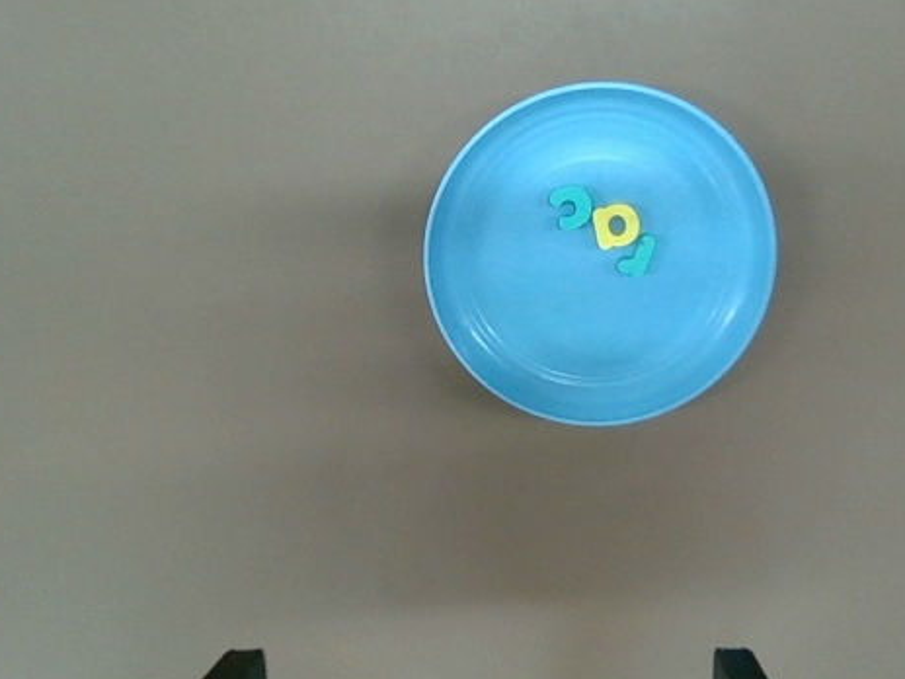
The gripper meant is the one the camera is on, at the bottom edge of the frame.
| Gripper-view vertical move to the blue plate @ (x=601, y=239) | up |
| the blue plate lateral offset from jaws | right: 45 mm |
